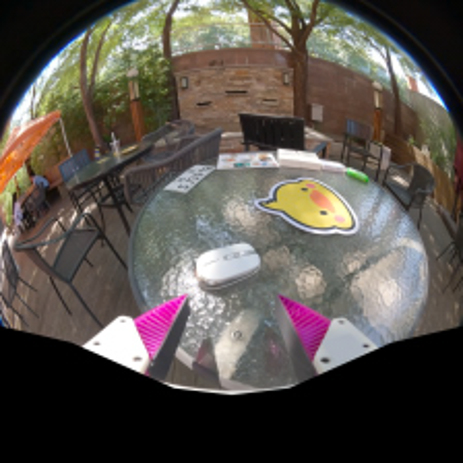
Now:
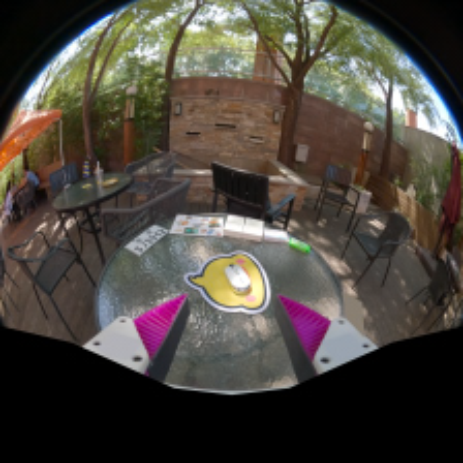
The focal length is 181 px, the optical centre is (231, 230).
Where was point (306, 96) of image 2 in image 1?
[312, 58]
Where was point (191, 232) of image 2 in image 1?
[242, 166]
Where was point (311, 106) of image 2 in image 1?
[318, 68]
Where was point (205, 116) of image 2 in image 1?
[214, 86]
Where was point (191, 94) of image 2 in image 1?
[194, 67]
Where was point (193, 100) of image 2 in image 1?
[198, 72]
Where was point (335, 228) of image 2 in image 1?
hidden
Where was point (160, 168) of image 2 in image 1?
[177, 137]
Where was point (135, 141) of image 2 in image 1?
[145, 120]
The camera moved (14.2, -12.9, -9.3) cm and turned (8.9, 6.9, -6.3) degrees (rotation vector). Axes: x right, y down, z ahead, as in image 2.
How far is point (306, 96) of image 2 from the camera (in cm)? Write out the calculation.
Match in image 1: (312, 58)
Lens distortion: too large to triangulate
Estimated depth: about 326.2 cm
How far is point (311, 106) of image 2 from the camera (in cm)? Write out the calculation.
Match in image 1: (318, 68)
Lens distortion: too large to triangulate
Estimated depth: about 341.7 cm
